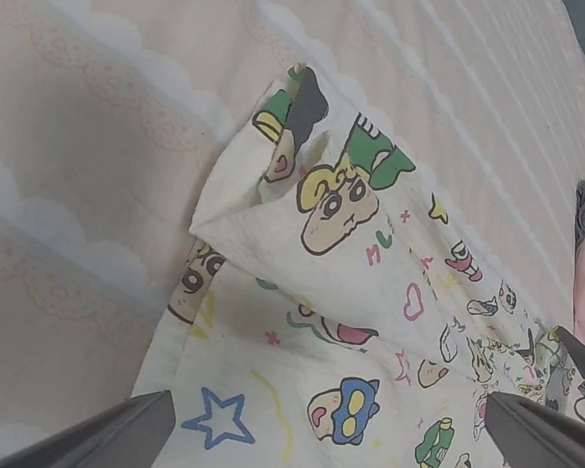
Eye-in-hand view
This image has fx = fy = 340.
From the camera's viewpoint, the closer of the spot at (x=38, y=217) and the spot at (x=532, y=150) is the spot at (x=38, y=217).
